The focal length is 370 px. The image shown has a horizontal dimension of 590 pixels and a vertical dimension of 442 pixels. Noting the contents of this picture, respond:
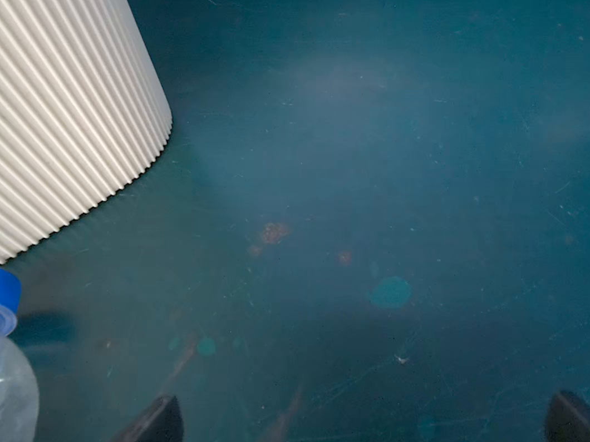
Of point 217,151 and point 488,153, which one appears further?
point 217,151

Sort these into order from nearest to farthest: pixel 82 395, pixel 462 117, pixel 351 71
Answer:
pixel 82 395 → pixel 462 117 → pixel 351 71

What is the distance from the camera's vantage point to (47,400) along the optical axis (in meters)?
0.18

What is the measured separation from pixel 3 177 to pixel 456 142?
23.3 centimetres

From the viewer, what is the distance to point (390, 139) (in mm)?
229

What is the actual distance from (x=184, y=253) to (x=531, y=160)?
203mm

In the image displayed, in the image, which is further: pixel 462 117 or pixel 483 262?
pixel 462 117

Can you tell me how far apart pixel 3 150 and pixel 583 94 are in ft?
1.08

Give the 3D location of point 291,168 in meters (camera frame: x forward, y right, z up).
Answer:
(0.227, 0.000, 0.030)

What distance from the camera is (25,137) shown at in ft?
0.60

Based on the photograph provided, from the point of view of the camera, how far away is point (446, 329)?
16.2 centimetres

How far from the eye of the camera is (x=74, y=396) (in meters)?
0.17

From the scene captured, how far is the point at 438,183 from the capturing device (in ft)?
0.67

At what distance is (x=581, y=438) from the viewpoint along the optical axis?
7.5 cm

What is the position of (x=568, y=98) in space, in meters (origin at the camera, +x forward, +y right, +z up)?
(0.228, 0.188, 0.079)

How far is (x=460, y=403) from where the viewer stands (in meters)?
0.15

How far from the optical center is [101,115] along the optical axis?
200 mm

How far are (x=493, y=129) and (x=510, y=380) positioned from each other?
145 millimetres

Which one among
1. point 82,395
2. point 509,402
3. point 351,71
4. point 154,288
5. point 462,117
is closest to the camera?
point 509,402

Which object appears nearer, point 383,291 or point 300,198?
point 383,291

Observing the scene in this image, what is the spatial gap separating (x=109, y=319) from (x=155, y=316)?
0.069ft

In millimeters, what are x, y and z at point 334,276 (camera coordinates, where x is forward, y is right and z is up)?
(185, 21, -25)
